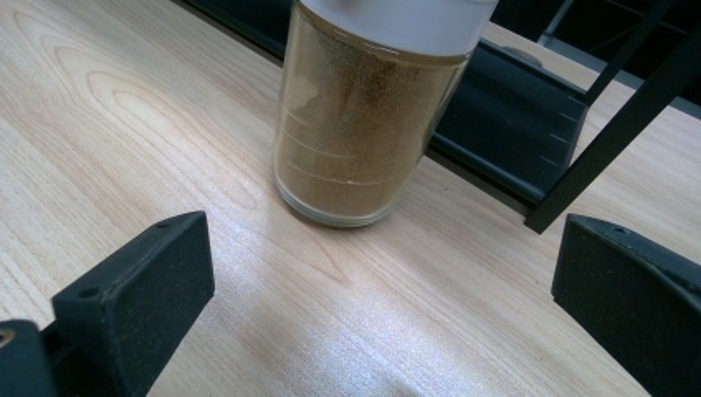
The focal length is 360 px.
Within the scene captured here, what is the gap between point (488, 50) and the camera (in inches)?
9.65

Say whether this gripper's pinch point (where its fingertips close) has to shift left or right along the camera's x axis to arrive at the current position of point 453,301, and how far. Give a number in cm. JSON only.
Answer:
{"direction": "right", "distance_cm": 2.3}

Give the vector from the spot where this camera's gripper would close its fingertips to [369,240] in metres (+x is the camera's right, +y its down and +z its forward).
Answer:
(-0.003, 0.007, 0.004)

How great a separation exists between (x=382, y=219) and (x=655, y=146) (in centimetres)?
22.2

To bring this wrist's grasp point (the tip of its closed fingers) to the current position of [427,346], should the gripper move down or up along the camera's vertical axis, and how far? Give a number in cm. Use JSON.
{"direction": "down", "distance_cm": 3.3}

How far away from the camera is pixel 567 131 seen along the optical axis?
189 mm

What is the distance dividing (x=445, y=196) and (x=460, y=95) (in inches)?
2.76

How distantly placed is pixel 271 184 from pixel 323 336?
0.179 feet

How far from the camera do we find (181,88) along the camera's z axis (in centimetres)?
14.7

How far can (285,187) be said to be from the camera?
0.360ft

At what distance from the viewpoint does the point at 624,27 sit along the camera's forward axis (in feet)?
3.68

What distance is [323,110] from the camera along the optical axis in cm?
8.5

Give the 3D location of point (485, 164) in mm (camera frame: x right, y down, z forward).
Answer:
(55, -14, 145)

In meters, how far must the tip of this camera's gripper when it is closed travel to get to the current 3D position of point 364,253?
0.01

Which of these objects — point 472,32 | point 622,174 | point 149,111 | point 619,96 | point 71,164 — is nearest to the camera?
point 472,32

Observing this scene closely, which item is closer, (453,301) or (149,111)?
(453,301)

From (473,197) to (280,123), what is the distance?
8.4 cm

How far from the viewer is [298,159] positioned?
0.10m

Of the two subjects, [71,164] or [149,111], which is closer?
[71,164]

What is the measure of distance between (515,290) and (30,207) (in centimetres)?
14.4

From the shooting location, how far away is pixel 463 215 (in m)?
0.14

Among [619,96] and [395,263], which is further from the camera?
[619,96]

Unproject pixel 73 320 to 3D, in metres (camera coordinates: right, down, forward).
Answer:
(-0.032, 0.014, 0.041)

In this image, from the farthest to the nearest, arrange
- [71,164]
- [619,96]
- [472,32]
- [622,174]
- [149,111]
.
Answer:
[619,96]
[622,174]
[149,111]
[71,164]
[472,32]

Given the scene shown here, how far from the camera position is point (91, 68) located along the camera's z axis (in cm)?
14.1

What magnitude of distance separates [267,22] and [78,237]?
0.462ft

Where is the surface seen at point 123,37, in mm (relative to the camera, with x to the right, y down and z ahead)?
(-103, -73, 163)
